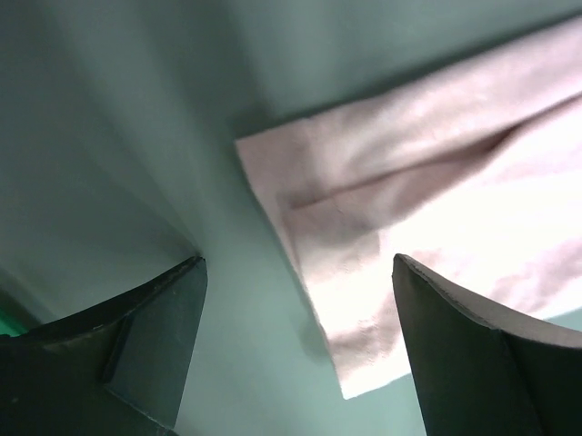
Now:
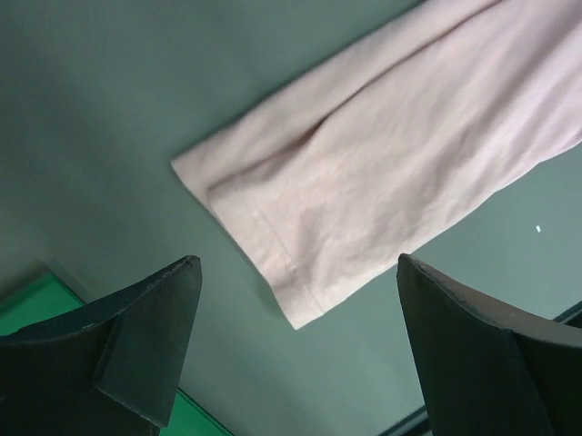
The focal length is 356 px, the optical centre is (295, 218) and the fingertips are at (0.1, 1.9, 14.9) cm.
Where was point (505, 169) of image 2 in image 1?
out of view
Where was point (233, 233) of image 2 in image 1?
[306, 275]
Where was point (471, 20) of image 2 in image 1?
out of view
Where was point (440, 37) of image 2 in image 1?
out of view
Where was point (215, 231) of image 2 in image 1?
[278, 265]
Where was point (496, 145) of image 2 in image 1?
out of view
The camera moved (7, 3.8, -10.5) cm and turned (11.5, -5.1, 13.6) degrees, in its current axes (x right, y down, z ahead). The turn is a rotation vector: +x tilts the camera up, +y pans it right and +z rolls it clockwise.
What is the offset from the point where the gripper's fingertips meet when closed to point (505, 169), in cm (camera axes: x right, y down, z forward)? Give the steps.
Same point in image 1: out of view, so can't triangulate
Depth ≈ 26.6 cm
Right of the camera = (x - centre x) · depth / focal length = (505 - 295) · 26.6 / 356 = 15.7 cm
Down from the camera = (y - centre y) · depth / focal length = (169 - 218) · 26.6 / 356 = -3.7 cm
Offset = (right, down, depth) - fingertips = (15.7, -3.7, 26.6) - (0.1, 1.9, 14.9) = (15.6, -5.6, 11.7) cm
Is that point where the fingertips would close? no
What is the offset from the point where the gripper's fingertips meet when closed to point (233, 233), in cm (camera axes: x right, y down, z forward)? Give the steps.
Same point in image 1: (306, 275)
Lens distortion: small
Without the rotation = (306, 275) rotated by (-11.5, 5.1, -13.6) degrees = (362, 344)
Shift in x = 362 - 233 = 129 px
Pixels from centre = 362 - 295 = 67 px
Depth = (focal length · move right - pixels from centre · move ahead) / shift = (356 · 7 - 67 · (-10.5)) / 129 = (2492 - (-703.5)) / 129 = 3195.5 / 129 = 24.8 cm
Right of the camera = (x - centre x) · depth / focal length = (233 - 295) · 24.8 / 356 = -4.3 cm
Down from the camera = (y - centre y) · depth / focal length = (233 - 218) · 24.8 / 356 = 1.0 cm
Offset = (right, down, depth) - fingertips = (-4.3, 1.0, 24.8) - (0.1, 1.9, 14.9) = (-4.4, -0.9, 9.9) cm
Is that point where the fingertips would close? no
